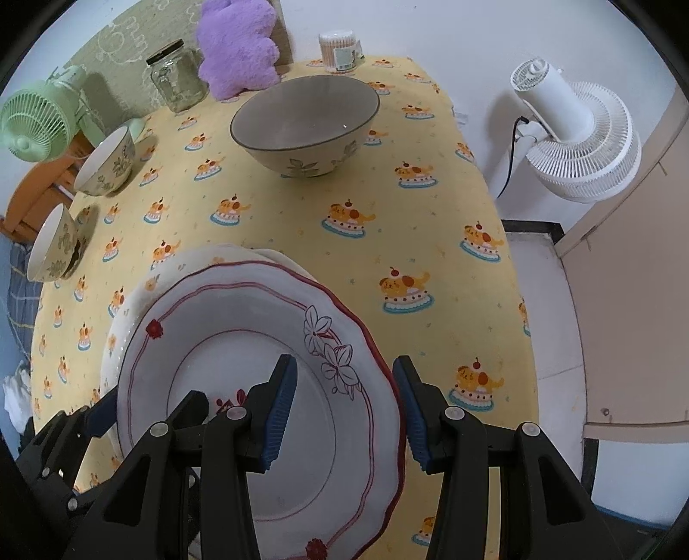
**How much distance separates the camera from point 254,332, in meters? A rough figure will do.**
0.14

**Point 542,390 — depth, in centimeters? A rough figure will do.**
76

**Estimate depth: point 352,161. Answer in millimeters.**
235

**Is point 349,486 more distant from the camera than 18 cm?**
Nope

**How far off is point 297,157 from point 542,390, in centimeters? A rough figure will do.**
111

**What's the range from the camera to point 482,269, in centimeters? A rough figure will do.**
19

